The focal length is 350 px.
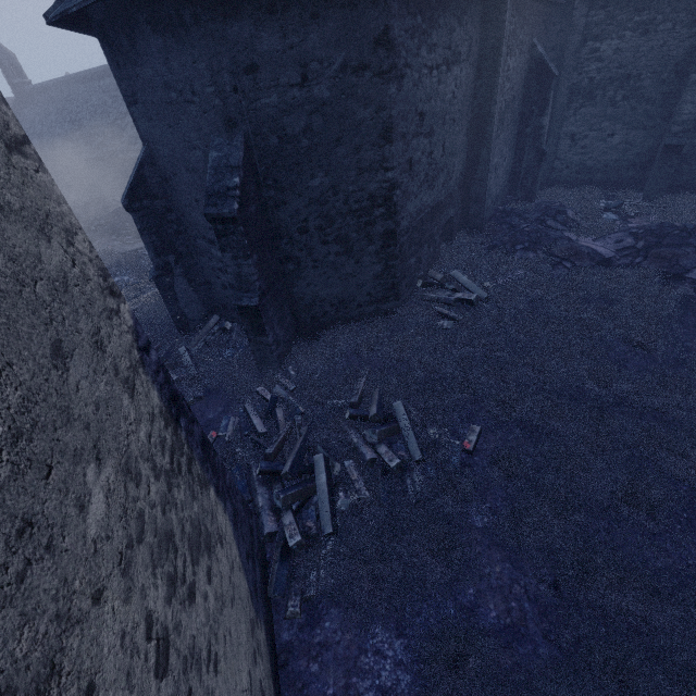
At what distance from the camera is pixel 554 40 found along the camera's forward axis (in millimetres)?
14273

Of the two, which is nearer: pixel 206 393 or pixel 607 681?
pixel 607 681

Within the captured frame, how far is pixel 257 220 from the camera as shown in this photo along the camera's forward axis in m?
7.20

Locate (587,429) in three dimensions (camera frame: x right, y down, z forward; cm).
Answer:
(420, 142, 609)

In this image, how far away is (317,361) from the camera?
8.65m

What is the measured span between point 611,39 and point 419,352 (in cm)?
1500

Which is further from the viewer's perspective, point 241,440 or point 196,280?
point 196,280

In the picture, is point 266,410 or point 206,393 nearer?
point 266,410

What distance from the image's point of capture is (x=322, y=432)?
6914mm

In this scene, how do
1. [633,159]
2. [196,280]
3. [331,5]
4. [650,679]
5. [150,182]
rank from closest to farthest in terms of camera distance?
[650,679]
[331,5]
[150,182]
[196,280]
[633,159]

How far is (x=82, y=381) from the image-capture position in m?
2.14

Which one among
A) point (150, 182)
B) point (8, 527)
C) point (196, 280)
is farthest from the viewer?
point (196, 280)

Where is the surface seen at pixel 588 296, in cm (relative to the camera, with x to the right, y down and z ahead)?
(664, -142, 959)

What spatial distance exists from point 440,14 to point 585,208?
10.3m

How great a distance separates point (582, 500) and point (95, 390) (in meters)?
6.37

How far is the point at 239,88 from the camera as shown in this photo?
20.2 ft

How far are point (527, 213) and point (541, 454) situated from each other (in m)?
11.2

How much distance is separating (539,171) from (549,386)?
11.8 meters

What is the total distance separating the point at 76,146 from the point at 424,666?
42511 mm

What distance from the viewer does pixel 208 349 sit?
976cm

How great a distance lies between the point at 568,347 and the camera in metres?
7.70

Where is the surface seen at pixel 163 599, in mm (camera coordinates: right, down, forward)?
(-1236, 1688, 2334)

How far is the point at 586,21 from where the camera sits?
42.9ft
